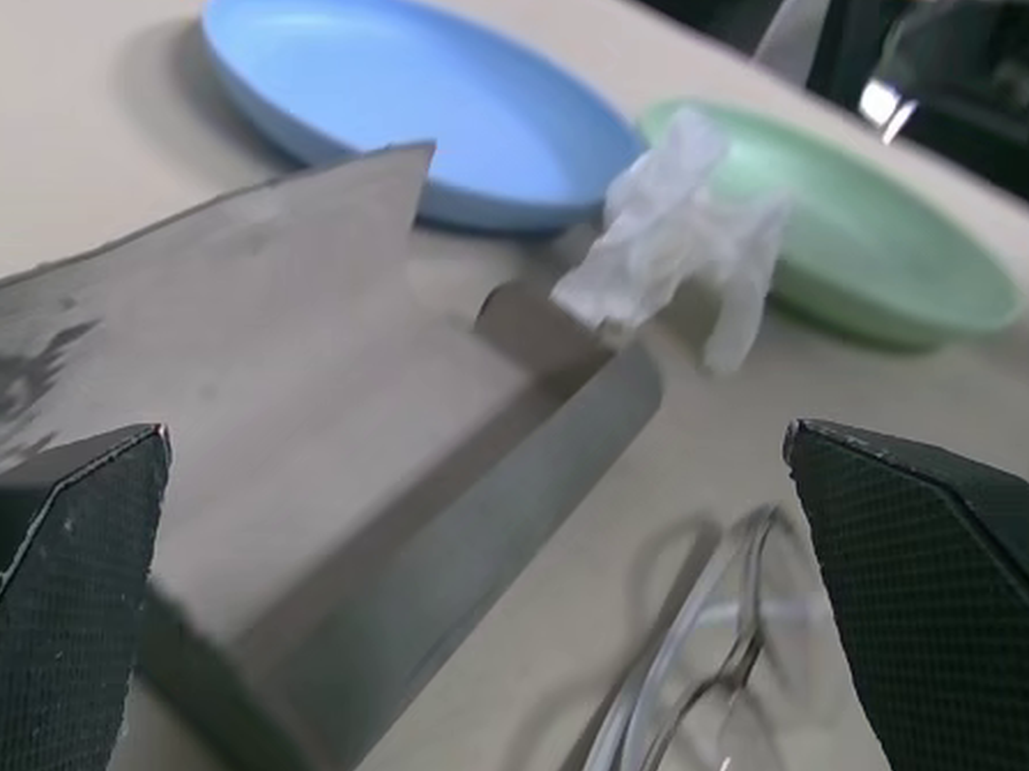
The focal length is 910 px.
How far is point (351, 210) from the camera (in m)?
0.244
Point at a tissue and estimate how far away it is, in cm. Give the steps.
Location: (673, 231)
Endpoints: (606, 198), (768, 287)
Span in pixels = sqrt((768 - 606)**2 + (287 - 198)**2) = 185 px
True span ~ 6.2 cm
Depth = focal length * true span / span in pixels = 910 * 6.2 / 185 = 30.5 cm
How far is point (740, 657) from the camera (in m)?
0.217
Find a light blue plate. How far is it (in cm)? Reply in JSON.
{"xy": [341, 70], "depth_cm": 38.9}
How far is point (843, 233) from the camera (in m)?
0.474
